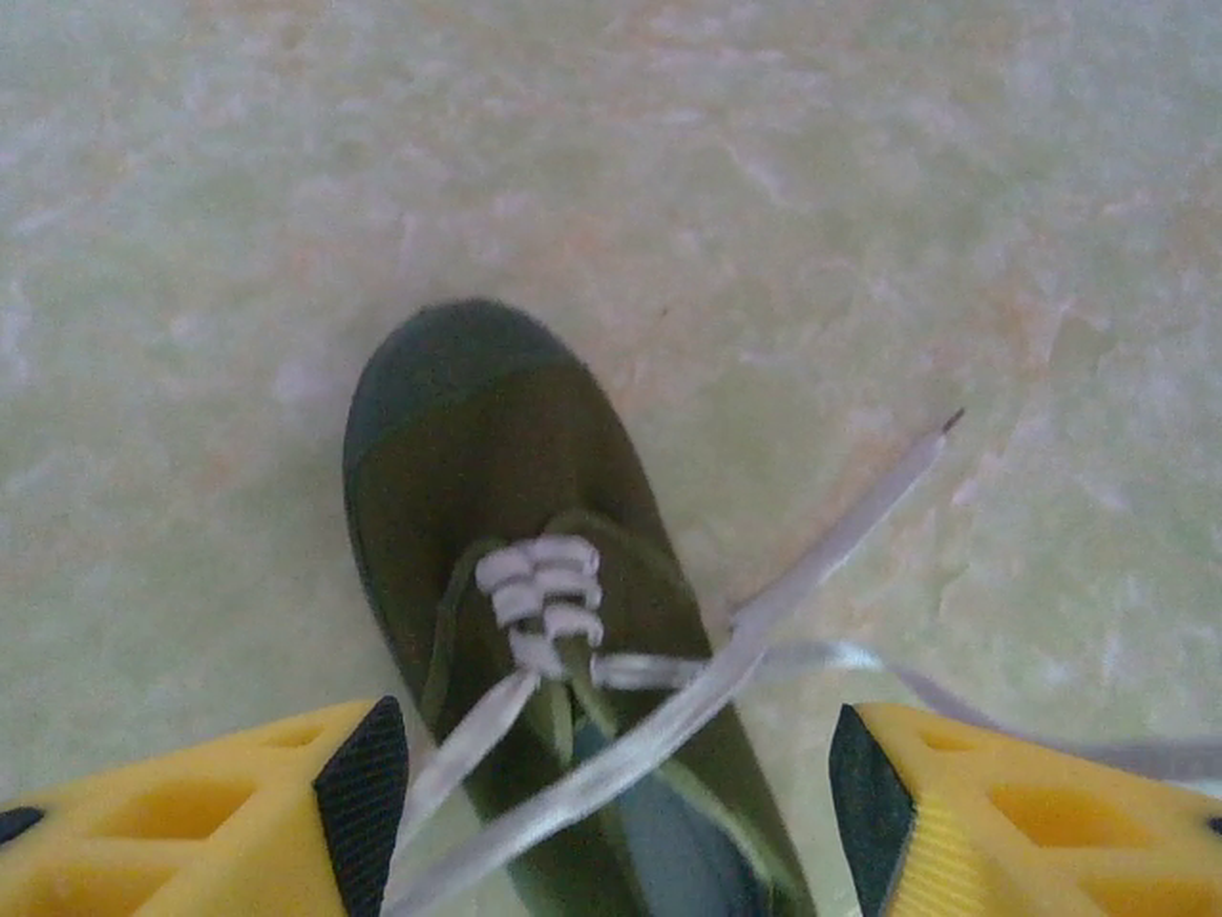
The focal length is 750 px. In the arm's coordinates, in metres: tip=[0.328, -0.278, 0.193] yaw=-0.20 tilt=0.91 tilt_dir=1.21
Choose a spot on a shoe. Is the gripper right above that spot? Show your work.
Shoe: at (493, 476)
Spot straight below the gripper: (530, 726)
Offset right in the picture ~ -0.015 m
Offset up in the picture ~ 0.076 m
Picture right, in the arm's axes = (cos(yaw), sin(yaw)) = (cos(-0.20), sin(-0.20)) = (0.980, -0.199)
Picture up, in the arm's axes = (-sin(yaw), cos(yaw)) = (0.199, 0.980)
Move = offset right * picture right + offset up * picture up = -0.015 * (0.980, -0.199) + 0.076 * (0.199, 0.980) = (0.000, 0.077) m
Target = tip + move = (0.328, -0.278) + (0.000, 0.077) = (0.328, -0.201) m
Length of the move = sqrt(0.000**2 + 0.077**2) = 0.077 m
Lined up (within 0.02 m)? 0.077 >= 0.02, so no
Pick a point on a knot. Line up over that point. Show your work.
Knot: at (541, 583)
Spot straight below the gripper: (530, 726)
Offset right in the picture ~ 0.000 m
Offset up in the picture ~ 0.038 m
Picture right, in the arm's axes = (cos(yaw), sin(yaw)) = (cos(-0.20), sin(-0.20)) = (0.980, -0.199)
Picture up, in the arm's axes = (-sin(yaw), cos(yaw)) = (0.199, 0.980)
Move = offset right * picture right + offset up * picture up = 0.000 * (0.980, -0.199) + 0.038 * (0.199, 0.980) = (0.008, 0.037) m
Target = tip + move = (0.328, -0.278) + (0.008, 0.037) = (0.336, -0.241) m
Length of the move = sqrt(0.008**2 + 0.037**2) = 0.038 m
Lined up before moving (within 0.02 m)? 0.038 >= 0.02, so no
